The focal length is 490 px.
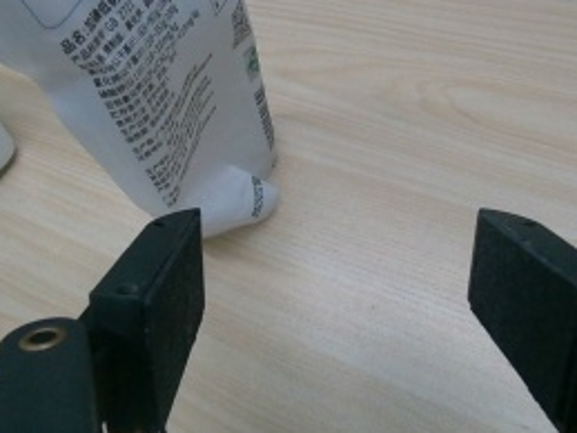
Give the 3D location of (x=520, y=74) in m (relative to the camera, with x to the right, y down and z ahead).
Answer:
(0.118, -0.072, 0.243)

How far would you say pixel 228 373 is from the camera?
17.0cm

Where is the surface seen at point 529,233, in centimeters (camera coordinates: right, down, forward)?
(4.4, 0.3, 8.7)

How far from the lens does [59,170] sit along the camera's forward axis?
0.789 ft

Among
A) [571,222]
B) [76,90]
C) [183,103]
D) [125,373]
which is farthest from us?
[571,222]

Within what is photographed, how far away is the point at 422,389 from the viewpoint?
6.25 inches

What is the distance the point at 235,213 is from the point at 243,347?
0.049m

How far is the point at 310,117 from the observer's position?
0.242 meters

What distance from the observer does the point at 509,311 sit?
8.6cm

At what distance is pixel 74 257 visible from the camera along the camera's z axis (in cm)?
20.7

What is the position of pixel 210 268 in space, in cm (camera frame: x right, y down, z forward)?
(-3.1, 2.1, 19.6)

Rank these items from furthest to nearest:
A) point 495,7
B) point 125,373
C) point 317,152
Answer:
point 495,7, point 317,152, point 125,373

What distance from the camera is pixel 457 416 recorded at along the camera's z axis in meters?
0.153

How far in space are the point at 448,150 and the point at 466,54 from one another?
7.3 cm

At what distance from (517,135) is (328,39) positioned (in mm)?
121

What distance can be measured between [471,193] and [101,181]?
169 millimetres

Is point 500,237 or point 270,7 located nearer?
point 500,237

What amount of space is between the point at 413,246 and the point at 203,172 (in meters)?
0.086

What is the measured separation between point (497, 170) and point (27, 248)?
20.8 cm

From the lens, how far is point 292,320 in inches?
7.03

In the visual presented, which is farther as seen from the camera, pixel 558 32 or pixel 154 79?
pixel 558 32

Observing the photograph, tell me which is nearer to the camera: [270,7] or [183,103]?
[183,103]

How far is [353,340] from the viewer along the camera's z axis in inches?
6.76
